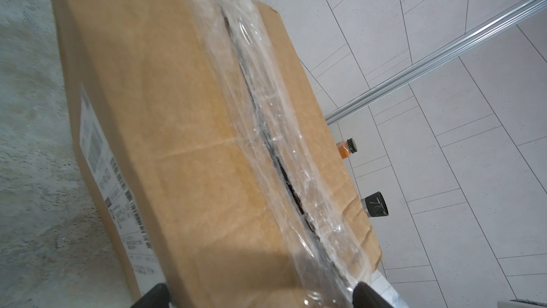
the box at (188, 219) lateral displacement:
3 centimeters left
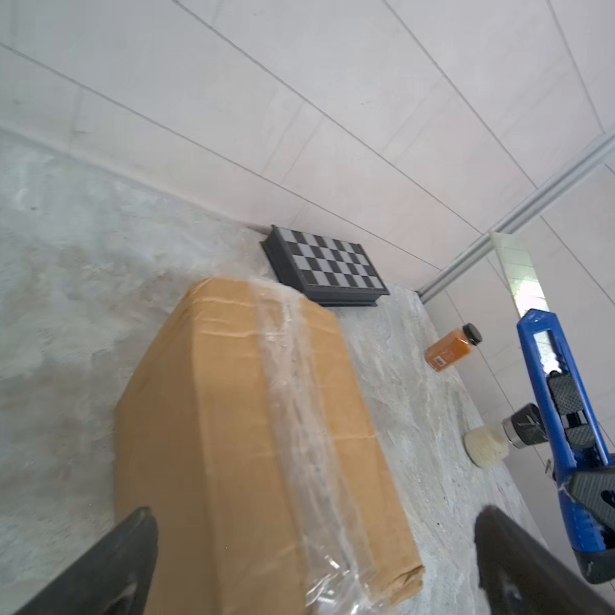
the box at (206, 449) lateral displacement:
5 centimeters left
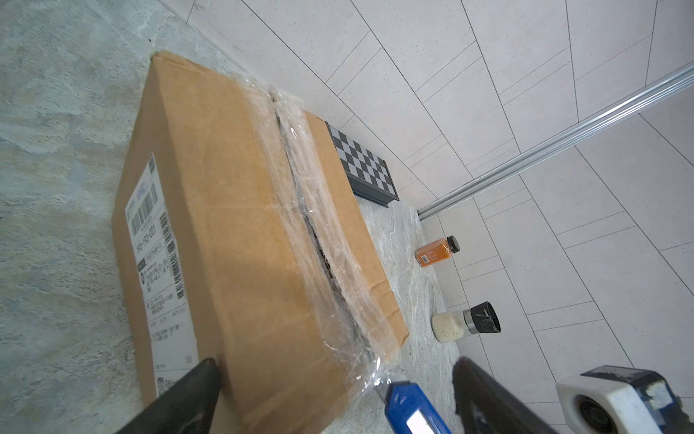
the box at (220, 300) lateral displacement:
4 centimeters left
